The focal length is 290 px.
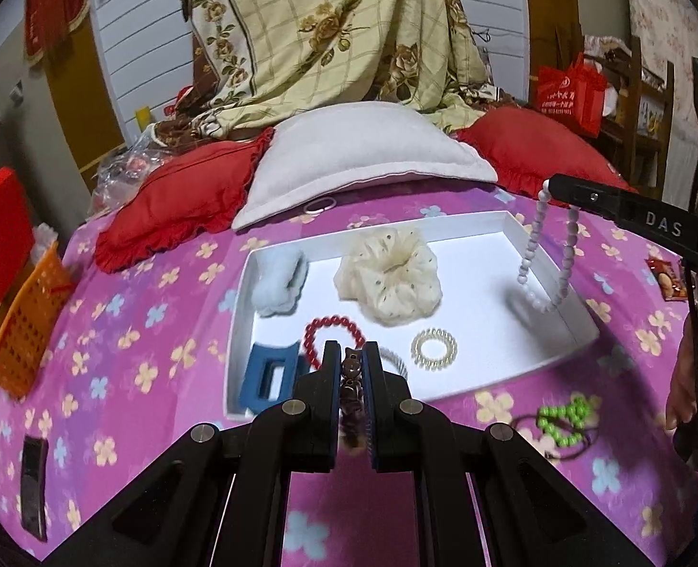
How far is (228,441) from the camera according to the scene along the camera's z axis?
6.7 centimetres

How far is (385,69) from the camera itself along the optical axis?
0.754 metres

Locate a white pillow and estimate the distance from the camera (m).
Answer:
[366, 154], 0.406 m

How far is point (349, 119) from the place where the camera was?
44.3 cm

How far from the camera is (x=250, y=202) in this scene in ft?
1.372

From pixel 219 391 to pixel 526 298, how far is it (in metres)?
0.327

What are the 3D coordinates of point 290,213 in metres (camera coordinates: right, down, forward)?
(-0.092, -0.109, 0.447)

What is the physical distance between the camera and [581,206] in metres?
0.135

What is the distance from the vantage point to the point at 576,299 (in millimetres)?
229

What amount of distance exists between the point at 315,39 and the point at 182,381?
93.1cm

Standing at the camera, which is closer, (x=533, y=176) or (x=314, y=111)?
(x=533, y=176)

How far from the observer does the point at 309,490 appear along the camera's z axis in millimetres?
181

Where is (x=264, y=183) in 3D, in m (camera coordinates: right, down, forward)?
(-0.128, -0.152, 0.419)

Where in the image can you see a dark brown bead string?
[351, 384]

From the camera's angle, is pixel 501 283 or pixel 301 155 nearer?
pixel 501 283

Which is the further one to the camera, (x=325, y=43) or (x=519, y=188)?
(x=325, y=43)

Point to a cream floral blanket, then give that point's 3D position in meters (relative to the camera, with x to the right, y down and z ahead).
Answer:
(343,40), at (-0.017, -0.732, 0.667)

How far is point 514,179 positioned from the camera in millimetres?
431

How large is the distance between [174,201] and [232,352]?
0.342m

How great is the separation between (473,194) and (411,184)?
10.6 cm
